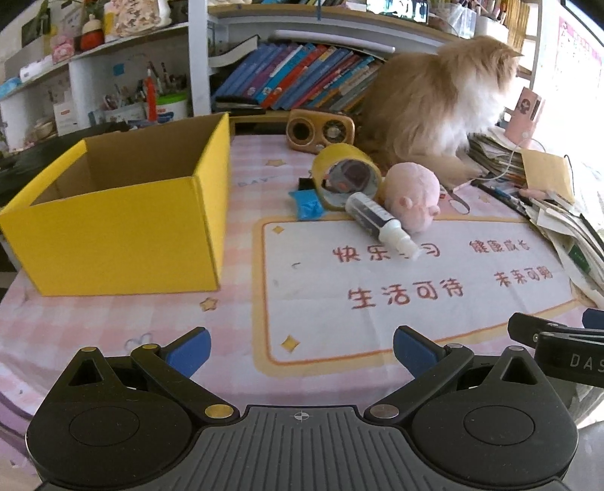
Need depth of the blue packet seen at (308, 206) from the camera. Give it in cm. 34.6 centimeters
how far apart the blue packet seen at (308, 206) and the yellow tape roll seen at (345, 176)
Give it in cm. 7.7 centimeters
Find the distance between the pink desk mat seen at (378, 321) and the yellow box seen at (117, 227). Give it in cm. 23.9 centimeters
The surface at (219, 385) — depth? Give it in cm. 19.3 centimeters
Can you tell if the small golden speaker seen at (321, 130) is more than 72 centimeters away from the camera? nope
